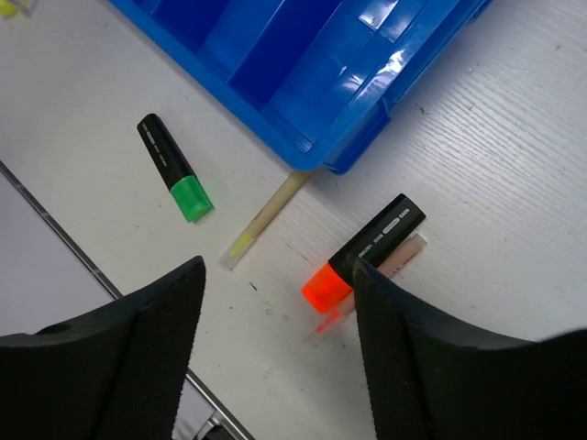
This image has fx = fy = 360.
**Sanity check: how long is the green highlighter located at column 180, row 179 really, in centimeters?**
10.6 cm

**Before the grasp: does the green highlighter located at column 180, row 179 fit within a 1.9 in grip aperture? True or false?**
True

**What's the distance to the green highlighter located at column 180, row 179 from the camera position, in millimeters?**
308 mm

